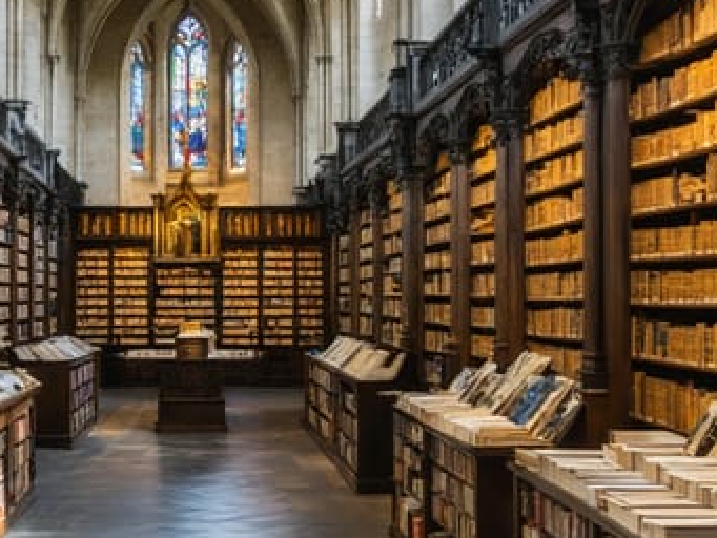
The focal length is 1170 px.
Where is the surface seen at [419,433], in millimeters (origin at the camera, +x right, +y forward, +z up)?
(375, 7627, -1057)

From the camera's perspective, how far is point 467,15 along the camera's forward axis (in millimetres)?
10301

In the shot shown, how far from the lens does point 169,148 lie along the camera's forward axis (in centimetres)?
2909

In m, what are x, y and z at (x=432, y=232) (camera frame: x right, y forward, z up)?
(0.74, 12.43, 0.39)

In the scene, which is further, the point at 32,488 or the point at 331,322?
the point at 331,322

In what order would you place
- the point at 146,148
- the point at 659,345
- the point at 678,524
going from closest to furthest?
the point at 678,524
the point at 659,345
the point at 146,148

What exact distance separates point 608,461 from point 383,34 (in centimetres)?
1461

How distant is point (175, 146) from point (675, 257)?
77.9ft

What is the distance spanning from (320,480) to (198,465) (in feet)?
4.85

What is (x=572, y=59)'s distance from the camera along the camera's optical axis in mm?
7158

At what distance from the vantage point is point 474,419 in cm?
653

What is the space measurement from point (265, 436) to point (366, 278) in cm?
283

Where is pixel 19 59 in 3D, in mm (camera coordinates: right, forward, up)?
(-5594, 18757, 3471)

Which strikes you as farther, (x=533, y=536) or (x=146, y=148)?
(x=146, y=148)

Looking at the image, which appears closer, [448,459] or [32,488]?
[448,459]

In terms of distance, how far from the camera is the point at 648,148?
698cm

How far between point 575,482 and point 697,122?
259cm

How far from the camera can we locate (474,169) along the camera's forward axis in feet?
34.4

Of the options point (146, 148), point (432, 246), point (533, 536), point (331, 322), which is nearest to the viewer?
point (533, 536)

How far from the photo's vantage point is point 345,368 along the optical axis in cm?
1228

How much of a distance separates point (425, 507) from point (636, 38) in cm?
302

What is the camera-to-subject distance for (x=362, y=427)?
10.8 m

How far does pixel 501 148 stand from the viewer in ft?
29.0
